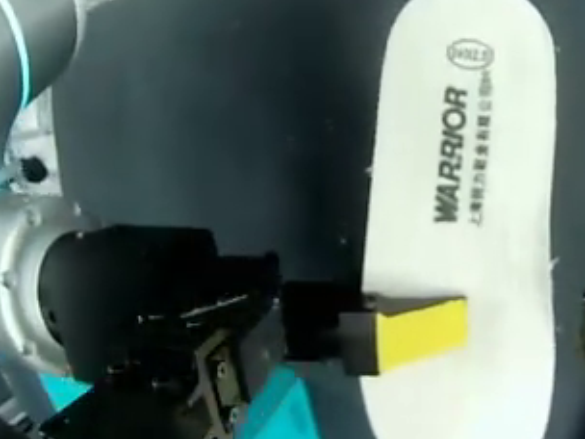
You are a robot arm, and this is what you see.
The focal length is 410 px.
Query: Quick one: the surface at (339, 160) nearer the lens than the surface at (91, 70)? Reply YES or NO.
Result: YES
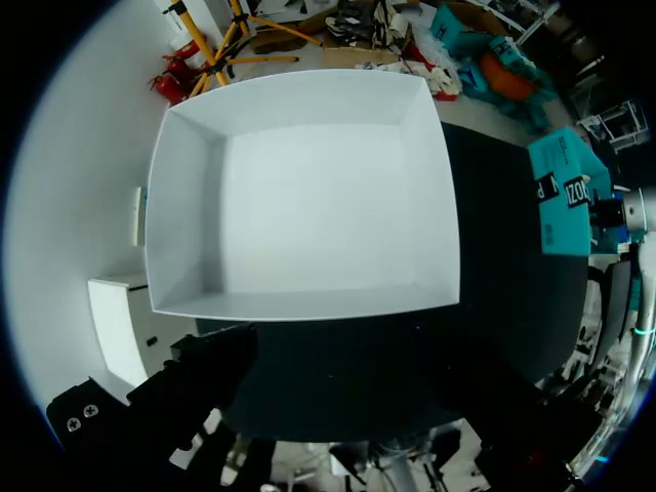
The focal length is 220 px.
Query: Quick one: the surface at (257, 219) nearer the lens than the surface at (304, 77)? Reply YES or NO.
Result: NO
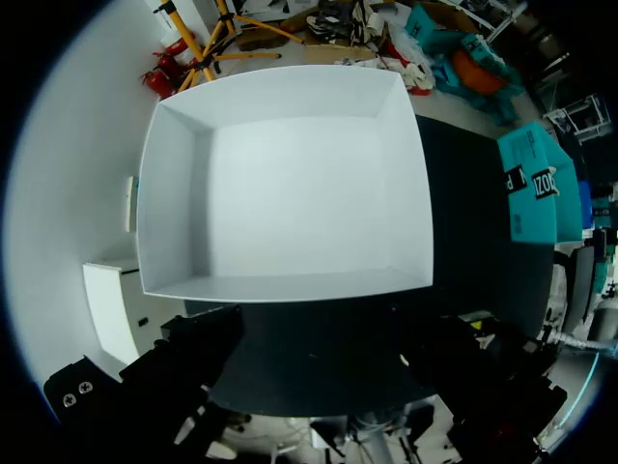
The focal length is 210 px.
Query: Quick one: the surface at (395, 159) nearer the lens than the surface at (371, 139)? Reply YES or NO.
Result: YES
